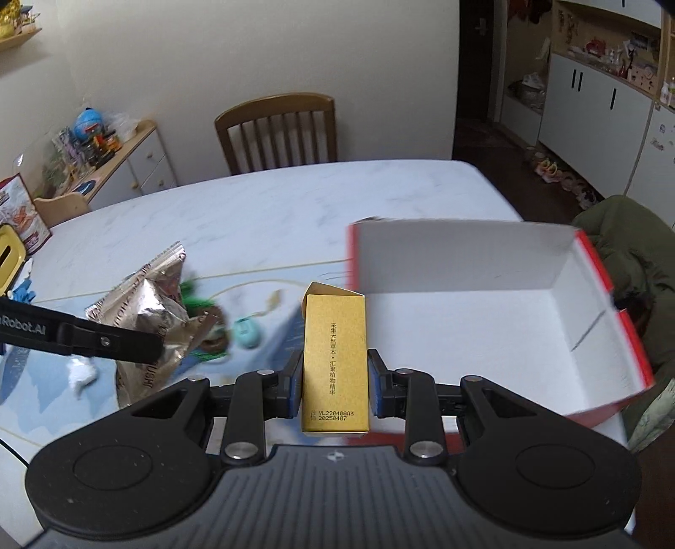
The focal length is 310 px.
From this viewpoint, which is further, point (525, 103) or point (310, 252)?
point (525, 103)

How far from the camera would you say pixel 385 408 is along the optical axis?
0.312 feet

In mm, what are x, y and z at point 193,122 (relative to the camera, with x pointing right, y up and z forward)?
(-575, 667, 1015)

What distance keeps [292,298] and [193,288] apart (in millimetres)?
147

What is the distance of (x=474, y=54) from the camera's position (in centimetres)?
182.8

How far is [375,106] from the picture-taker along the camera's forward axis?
3.374 feet

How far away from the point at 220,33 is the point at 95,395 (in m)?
1.130

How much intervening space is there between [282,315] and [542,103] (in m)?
2.611

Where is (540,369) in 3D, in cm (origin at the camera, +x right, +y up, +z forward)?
(22.0, -8.5, 28.5)

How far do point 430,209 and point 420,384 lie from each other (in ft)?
1.426

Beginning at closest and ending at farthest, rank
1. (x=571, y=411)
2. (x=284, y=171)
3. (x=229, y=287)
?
(x=571, y=411)
(x=229, y=287)
(x=284, y=171)

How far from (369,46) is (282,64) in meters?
0.311

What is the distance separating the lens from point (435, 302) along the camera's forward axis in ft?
1.141

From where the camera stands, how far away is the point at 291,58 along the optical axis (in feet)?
2.868

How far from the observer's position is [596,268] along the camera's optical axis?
0.877ft

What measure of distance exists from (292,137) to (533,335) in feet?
3.532

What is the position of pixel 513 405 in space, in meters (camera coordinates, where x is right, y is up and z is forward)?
(0.049, -0.032, 0.074)

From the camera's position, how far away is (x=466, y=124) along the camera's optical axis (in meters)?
2.351

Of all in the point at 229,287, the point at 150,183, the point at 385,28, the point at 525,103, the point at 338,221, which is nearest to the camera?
the point at 229,287

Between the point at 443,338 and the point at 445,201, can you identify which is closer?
the point at 443,338

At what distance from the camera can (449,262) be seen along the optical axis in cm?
31.5

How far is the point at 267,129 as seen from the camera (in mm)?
1048

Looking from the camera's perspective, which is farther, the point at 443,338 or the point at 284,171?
the point at 284,171
